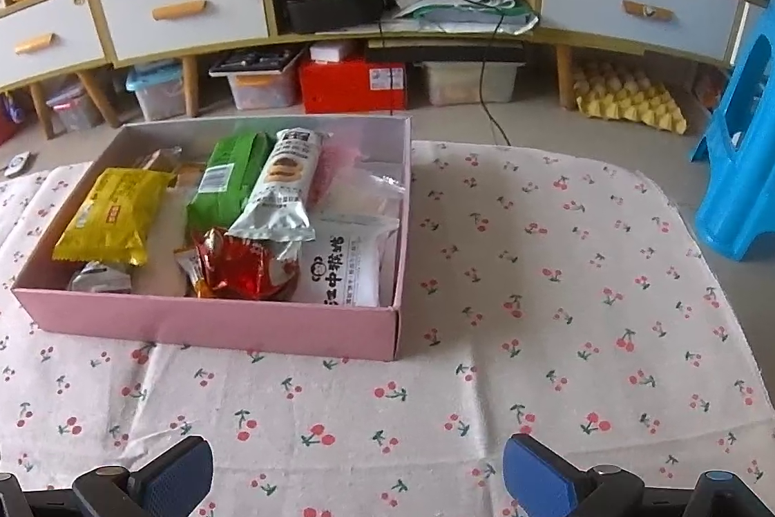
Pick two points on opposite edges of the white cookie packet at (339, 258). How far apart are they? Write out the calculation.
Physical span: about 4.7 cm
Opposite edges: (300, 252), (380, 266)
Apparent span = sqrt((380 - 300)^2 + (266 - 252)^2) = 81 px
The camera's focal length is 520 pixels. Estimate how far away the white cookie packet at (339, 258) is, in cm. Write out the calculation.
Depth = focal length * physical span / apparent span = 520 * 4.7 / 81 = 30.2 cm
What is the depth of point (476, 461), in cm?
25.1
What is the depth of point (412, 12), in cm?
88.1
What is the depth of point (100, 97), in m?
1.075
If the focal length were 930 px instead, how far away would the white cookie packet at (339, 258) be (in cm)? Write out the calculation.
Depth = focal length * physical span / apparent span = 930 * 4.7 / 81 = 54.0 cm
